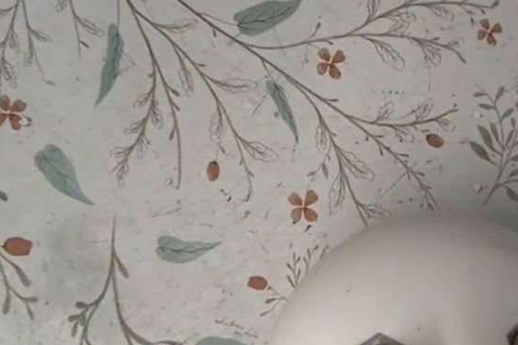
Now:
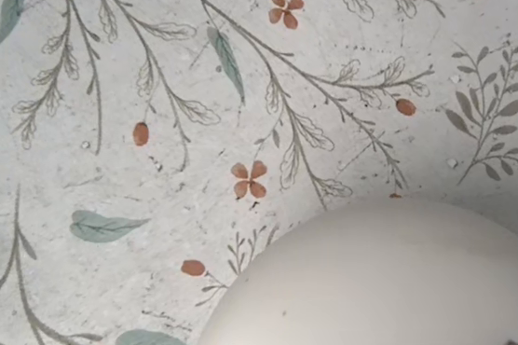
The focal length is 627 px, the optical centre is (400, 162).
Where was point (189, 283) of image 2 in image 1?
[254, 296]
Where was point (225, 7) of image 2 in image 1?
[281, 64]
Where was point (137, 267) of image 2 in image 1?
[211, 283]
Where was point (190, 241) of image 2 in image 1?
[255, 260]
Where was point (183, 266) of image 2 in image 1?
[249, 281]
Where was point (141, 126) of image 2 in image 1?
[213, 164]
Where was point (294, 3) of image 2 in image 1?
[338, 57]
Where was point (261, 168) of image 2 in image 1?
[313, 196]
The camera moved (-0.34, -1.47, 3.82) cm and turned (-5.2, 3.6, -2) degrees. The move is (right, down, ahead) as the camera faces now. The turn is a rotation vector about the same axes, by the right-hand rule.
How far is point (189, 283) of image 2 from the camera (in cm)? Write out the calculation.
In image 1: (254, 296)
Lens distortion: small, but non-square pixels can throw off triangulation
Estimated depth ~ 22.8 cm
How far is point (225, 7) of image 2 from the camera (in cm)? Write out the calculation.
In image 1: (281, 64)
Lens distortion: small, but non-square pixels can throw off triangulation
Estimated depth ~ 23.8 cm
